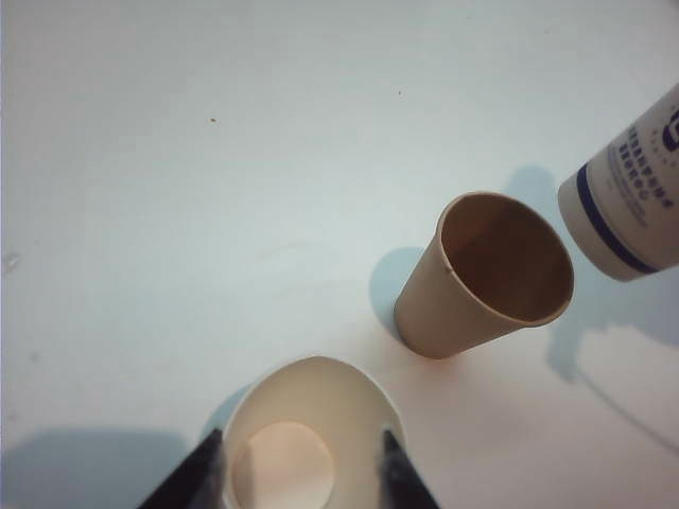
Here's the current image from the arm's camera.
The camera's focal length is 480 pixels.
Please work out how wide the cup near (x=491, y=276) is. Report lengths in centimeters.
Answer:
9.2 centimeters
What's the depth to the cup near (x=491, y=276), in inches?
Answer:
11.7 inches
